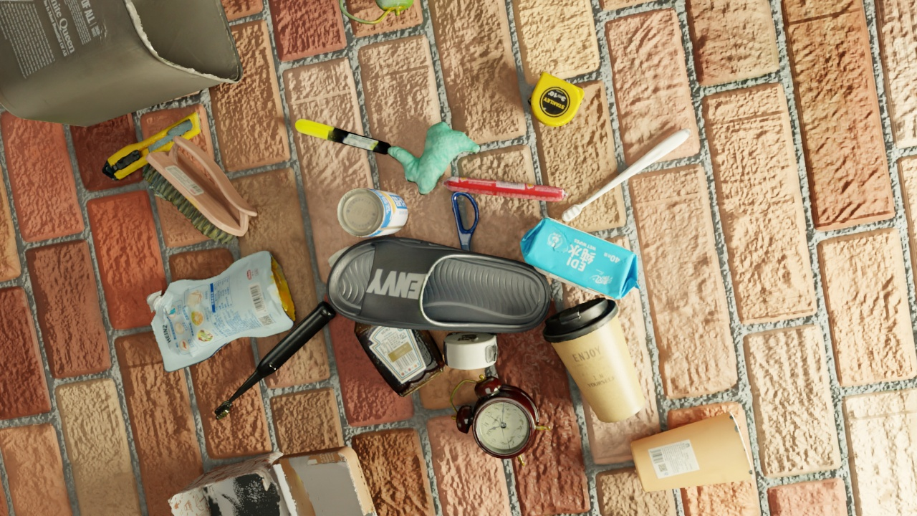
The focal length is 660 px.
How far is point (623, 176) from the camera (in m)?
0.78
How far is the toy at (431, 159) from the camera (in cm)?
80.4
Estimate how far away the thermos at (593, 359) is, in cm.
77.0
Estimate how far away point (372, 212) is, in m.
0.74
